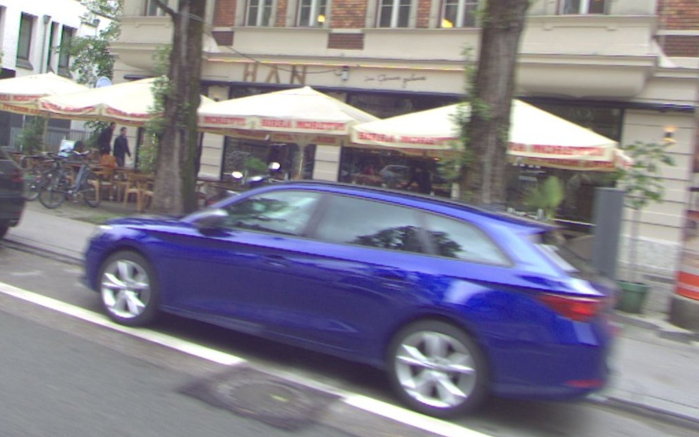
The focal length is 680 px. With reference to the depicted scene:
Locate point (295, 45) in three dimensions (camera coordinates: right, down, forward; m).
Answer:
(-1.54, -4.74, 19.06)

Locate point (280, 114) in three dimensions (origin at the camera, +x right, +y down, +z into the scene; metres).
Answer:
(-1.26, -1.82, 12.24)

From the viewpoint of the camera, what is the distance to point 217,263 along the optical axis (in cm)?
533

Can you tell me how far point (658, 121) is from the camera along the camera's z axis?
15.5 metres

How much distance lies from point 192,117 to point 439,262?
27.1 feet

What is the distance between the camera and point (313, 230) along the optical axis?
5160mm

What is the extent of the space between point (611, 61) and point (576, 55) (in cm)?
67

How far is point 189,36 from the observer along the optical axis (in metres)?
11.8

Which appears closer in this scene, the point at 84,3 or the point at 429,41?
the point at 429,41

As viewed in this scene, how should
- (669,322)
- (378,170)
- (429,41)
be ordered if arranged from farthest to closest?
(378,170)
(429,41)
(669,322)

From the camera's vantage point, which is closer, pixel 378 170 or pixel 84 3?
pixel 378 170

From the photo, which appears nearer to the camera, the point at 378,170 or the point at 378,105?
the point at 378,105

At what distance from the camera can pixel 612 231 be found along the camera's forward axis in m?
8.56

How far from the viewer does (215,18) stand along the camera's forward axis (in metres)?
20.2

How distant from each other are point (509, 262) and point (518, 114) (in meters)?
7.17

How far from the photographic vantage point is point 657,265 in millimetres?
15568

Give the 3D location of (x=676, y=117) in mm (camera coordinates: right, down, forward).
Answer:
(6873, -2096, 15391)

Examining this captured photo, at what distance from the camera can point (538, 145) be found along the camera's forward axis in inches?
407

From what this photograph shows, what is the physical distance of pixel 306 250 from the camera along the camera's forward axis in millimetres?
5083

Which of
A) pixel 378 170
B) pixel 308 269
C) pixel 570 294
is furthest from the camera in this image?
pixel 378 170

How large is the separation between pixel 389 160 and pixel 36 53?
57.2ft

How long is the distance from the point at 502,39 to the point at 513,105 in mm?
876

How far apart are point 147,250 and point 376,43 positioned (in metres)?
13.6
